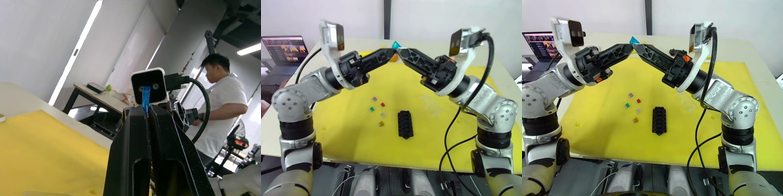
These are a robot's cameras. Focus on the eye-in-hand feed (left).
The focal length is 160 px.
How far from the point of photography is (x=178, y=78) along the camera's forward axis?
8.34 inches

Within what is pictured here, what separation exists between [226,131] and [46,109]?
4.028ft

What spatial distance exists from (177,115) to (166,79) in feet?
0.183

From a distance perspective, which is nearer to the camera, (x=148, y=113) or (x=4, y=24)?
(x=148, y=113)

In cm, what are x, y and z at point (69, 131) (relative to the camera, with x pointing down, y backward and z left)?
(12.6, -58.2, 22.7)

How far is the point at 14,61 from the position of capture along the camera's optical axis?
3.186 feet

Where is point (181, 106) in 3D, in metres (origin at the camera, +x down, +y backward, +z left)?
(0.012, -0.192, -0.060)

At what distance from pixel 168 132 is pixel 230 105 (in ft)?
4.117

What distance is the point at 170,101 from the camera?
199 mm

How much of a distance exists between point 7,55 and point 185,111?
109.2 centimetres

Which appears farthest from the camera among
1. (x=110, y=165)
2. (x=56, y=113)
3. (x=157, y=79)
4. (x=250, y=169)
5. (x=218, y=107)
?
(x=218, y=107)

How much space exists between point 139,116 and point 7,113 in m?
0.576

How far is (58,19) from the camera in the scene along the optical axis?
1142 mm

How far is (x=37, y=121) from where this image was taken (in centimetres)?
53.9

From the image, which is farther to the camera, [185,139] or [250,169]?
[250,169]

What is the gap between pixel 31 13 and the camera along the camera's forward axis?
0.932 m

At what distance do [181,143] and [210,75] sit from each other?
1460 millimetres

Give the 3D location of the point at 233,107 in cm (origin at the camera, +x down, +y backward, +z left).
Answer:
(7.9, -110.8, -71.3)

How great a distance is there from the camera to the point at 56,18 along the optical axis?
3.687ft

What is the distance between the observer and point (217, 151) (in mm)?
1235

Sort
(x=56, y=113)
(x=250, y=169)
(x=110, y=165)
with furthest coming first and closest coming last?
(x=56, y=113) → (x=250, y=169) → (x=110, y=165)

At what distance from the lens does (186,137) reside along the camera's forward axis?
68mm
